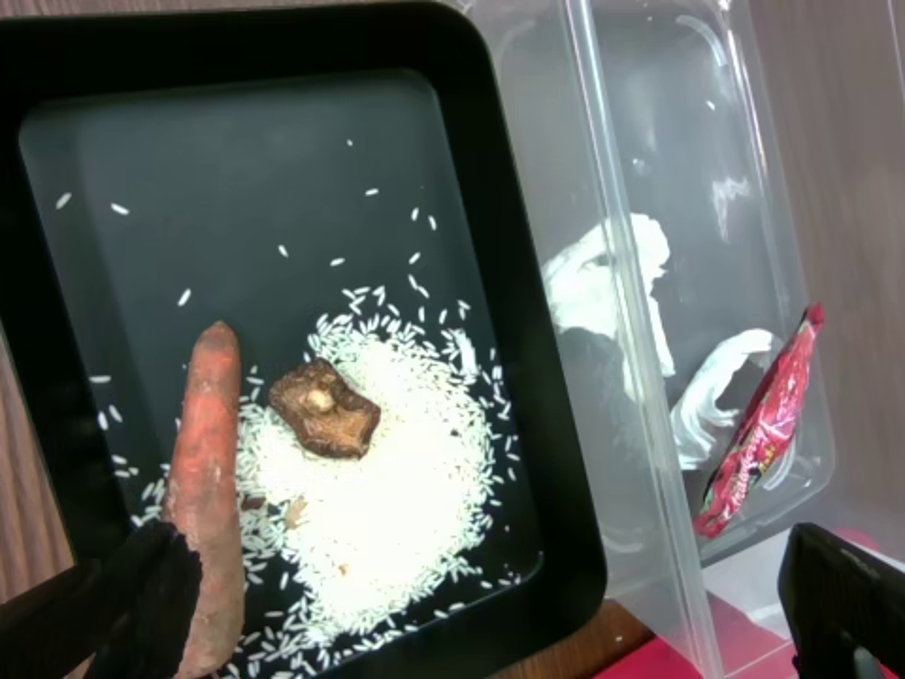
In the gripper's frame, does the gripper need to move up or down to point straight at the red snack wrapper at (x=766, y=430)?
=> Move the gripper down.
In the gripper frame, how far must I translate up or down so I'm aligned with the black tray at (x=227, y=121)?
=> Around 4.4 cm up, I think.
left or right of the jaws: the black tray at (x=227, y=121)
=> left
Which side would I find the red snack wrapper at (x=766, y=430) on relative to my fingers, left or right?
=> Right for the red snack wrapper at (x=766, y=430).
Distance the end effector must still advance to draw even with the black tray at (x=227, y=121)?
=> About 18.8 cm, forward only.
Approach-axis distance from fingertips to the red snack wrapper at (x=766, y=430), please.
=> 18.6 cm forward.
